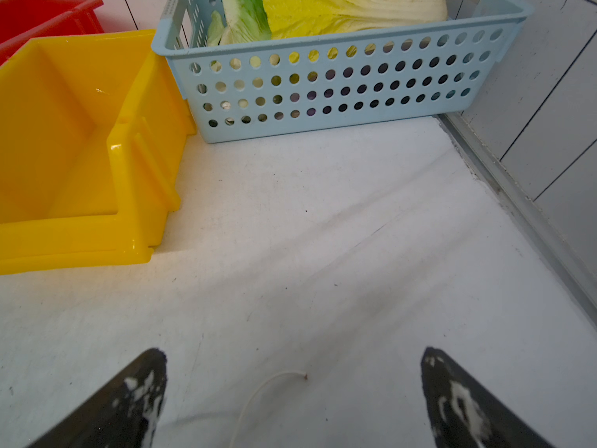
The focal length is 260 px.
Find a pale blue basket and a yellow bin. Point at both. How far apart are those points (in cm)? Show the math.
Pale blue basket: at (423, 70), depth ≈ 22.4 cm
Yellow bin: at (54, 156), depth ≈ 22.4 cm
Gap across the image ≈ 32.2 cm
Depth gap = 22.4 - 22.4 = 0.0 cm
Distance = √(gap across the image² + depth gap²) = √(32.2² + 0.0²) = 32.2 cm
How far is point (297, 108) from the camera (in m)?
0.230
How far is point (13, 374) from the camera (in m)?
0.149
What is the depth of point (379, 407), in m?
0.134
